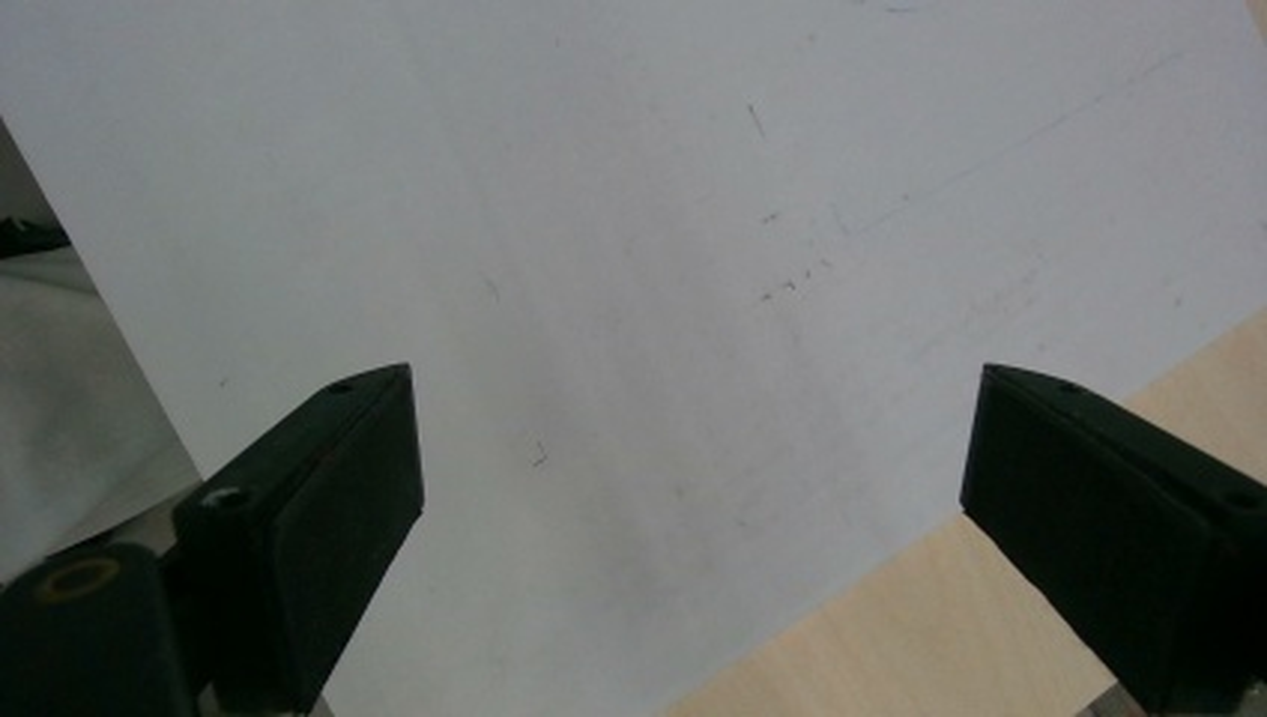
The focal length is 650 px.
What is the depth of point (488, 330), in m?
0.235
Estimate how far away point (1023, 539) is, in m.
0.087
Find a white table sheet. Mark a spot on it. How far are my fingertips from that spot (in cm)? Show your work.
Where the fingertips would meet: pixel (683, 395), depth ≈ 11.2 cm
White table sheet: pixel (629, 225), depth ≈ 24.8 cm
Forward = object depth - fingertip depth = 24.8 - 11.2 = 13.6 cm
Right of the fingertips ≈ -1.0 cm
Down from the fingertips ≈ -5.7 cm
Straight-line distance = √(forward² + right² + down²) = √(13.6² + (-1.0)² + (-5.7)²) = 14.8 cm
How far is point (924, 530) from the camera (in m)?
0.264
